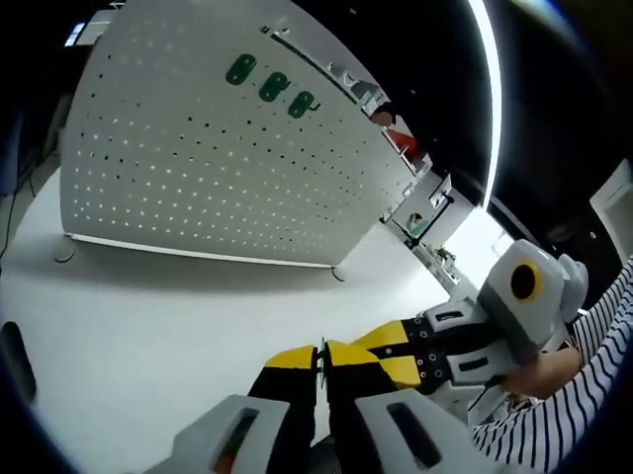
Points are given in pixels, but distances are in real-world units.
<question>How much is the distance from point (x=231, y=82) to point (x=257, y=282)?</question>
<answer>My estimate is 0.353 m.</answer>
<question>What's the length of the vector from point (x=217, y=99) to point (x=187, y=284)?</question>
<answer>Somewhere around 0.280 m.</answer>
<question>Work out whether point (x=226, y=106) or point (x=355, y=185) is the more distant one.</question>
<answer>Point (x=355, y=185) is farther.</answer>
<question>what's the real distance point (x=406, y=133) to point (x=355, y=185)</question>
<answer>The distance is about 4.455 m.</answer>
